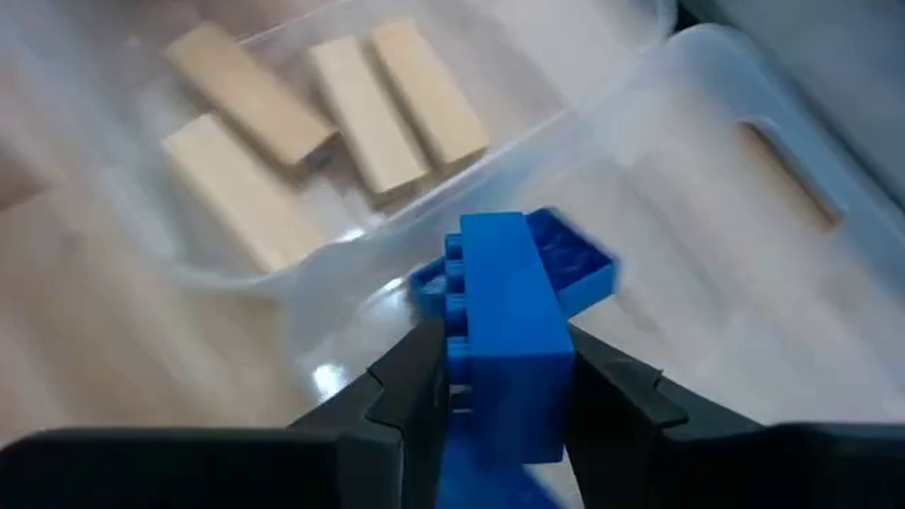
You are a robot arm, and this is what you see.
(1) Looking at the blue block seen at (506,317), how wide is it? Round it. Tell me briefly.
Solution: Around 2 cm across.
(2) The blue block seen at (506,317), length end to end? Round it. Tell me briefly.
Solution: 6 cm end to end.
